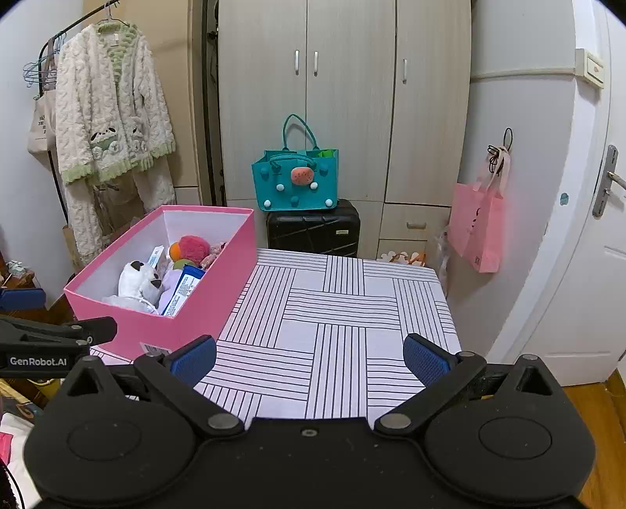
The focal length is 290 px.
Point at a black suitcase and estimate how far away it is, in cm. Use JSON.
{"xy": [313, 231], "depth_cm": 108.0}
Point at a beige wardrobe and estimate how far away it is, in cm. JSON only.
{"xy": [344, 98], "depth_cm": 100.3}
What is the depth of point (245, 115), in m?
1.036
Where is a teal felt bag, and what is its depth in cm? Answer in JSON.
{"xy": [295, 182], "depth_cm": 98.3}
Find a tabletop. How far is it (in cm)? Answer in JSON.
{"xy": [340, 313], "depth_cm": 45.0}
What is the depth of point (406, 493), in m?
0.035
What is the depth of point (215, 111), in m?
1.119
